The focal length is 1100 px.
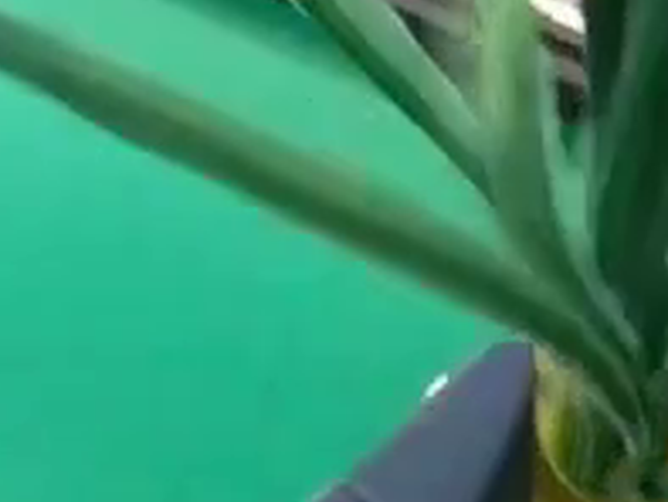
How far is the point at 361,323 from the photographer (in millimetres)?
281

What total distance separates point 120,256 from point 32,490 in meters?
0.06

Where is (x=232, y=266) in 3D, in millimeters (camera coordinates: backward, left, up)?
(-290, 24, -4)

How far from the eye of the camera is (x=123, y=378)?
0.28m

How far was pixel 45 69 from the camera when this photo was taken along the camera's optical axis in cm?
31.5

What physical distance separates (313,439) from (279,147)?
8.1 centimetres

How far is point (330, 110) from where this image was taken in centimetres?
31.5

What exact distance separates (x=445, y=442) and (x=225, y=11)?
0.884 ft

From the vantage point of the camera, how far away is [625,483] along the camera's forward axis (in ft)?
0.38

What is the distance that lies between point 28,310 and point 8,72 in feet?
0.23

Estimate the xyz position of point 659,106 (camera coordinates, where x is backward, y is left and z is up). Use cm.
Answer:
(-8.6, -2.6, 1.2)

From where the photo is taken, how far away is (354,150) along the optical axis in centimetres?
30.7

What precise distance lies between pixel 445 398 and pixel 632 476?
0.04 m

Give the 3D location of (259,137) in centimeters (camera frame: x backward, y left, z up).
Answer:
(-30.5, 1.8, 3.0)

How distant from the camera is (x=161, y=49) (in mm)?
328

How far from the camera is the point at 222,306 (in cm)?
28.4

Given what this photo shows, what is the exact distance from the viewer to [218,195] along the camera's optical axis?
302 mm
